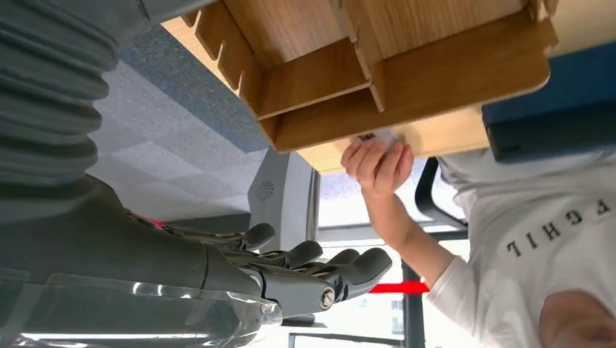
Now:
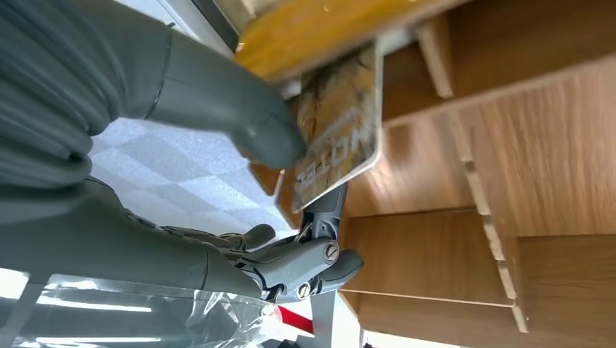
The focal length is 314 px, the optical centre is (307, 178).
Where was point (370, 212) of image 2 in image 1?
[268, 56]
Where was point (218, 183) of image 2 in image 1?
[156, 149]
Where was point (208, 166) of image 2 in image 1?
[143, 130]
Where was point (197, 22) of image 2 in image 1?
out of view
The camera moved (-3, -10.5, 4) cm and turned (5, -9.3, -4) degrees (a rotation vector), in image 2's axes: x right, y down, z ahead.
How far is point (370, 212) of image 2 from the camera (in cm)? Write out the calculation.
In image 1: (268, 56)
Lens distortion: small
Corrected for the turn = (268, 56) rotated by (-5, 9.3, 4) degrees = (327, 87)
Disparity in y = 87 − 212 = -125 px
Pixels from centre = 87 − 178 = -91 px
Depth = (focal length × move down − pixels from centre × move ahead) ÷ disparity = (314 × (-10.5) − (-91) × 4) ÷ (-125) = (-3297 − (-364)) ÷ (-125) = -2933 ÷ (-125) = 23.5 cm
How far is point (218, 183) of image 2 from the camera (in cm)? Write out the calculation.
In image 1: (156, 149)
Lens distortion: small
Corrected for the turn = (156, 149) rotated by (-5, 9.3, 4) degrees = (217, 169)
Disparity in y = 169 − 183 = -14 px
Pixels from centre = 169 − 178 = -9 px
Depth = (focal length × move down − pixels from centre × move ahead) ÷ disparity = (314 × (-10.5) − (-9) × 4) ÷ (-14) = (-3297 − (-36)) ÷ (-14) = -3261 ÷ (-14) = 232.9 cm
